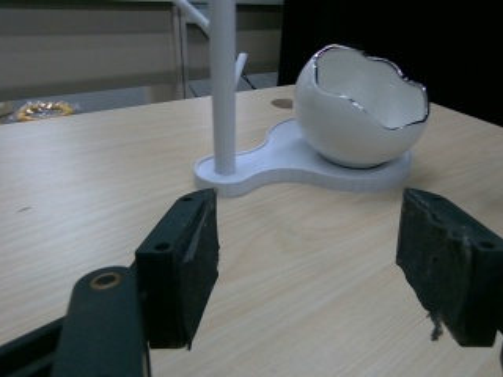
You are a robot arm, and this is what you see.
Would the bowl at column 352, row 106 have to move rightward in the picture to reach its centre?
no

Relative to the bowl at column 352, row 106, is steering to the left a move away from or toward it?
away from

